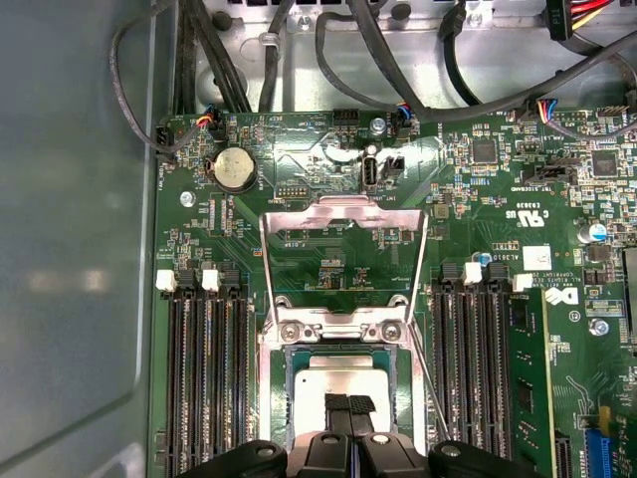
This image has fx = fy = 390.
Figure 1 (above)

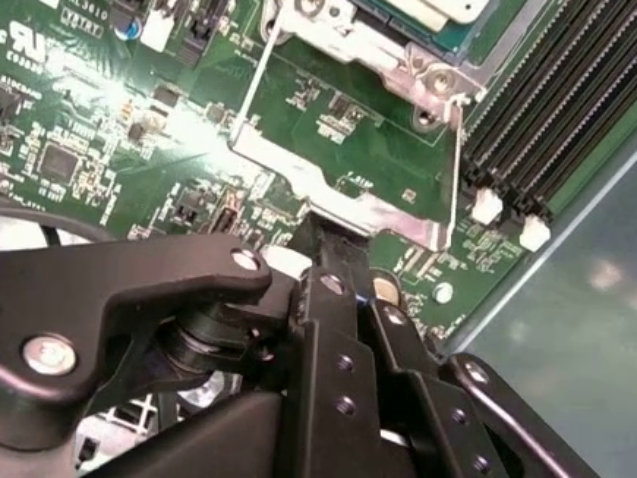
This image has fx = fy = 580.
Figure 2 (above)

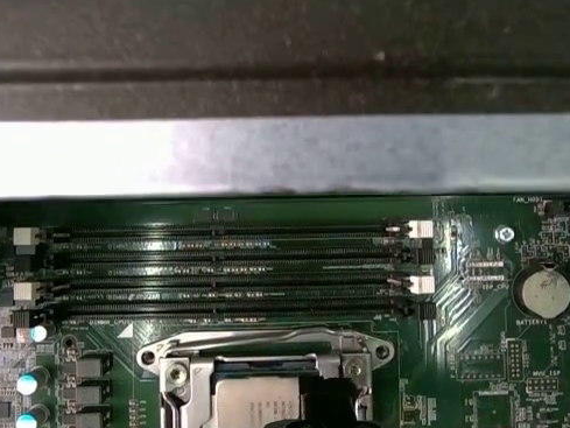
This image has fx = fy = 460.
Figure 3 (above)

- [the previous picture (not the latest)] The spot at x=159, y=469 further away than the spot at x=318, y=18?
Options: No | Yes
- No
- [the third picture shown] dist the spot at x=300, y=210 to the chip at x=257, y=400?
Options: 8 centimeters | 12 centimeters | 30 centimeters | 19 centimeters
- 8 centimeters
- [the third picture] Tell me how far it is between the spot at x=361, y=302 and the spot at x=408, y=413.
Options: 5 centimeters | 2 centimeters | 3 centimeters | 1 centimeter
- 5 centimeters
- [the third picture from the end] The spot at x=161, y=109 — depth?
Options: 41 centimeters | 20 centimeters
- 20 centimeters
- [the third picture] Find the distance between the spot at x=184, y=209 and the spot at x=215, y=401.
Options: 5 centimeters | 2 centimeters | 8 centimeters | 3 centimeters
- 8 centimeters
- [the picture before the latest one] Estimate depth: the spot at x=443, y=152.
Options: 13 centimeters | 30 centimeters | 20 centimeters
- 20 centimeters
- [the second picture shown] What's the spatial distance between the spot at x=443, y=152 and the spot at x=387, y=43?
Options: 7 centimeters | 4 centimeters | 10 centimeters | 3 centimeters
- 4 centimeters
